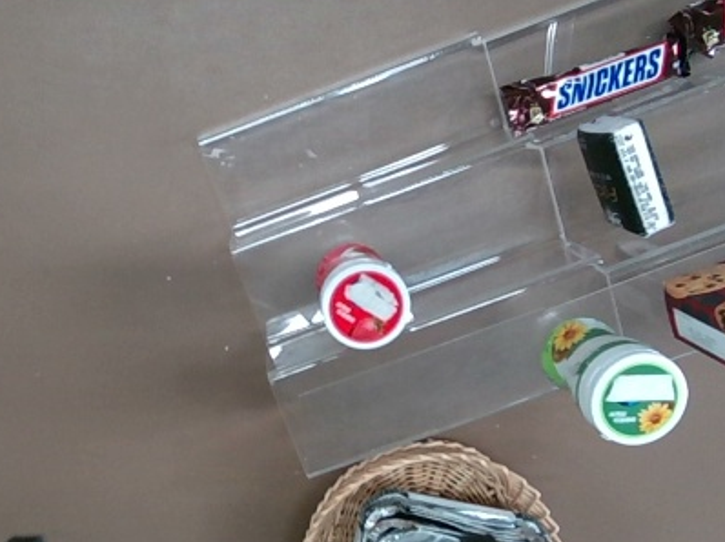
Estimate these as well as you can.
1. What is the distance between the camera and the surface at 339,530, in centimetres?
62.0 centimetres
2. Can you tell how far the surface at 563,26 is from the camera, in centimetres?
57.0 centimetres
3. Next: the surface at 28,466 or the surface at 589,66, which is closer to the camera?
The surface at 589,66
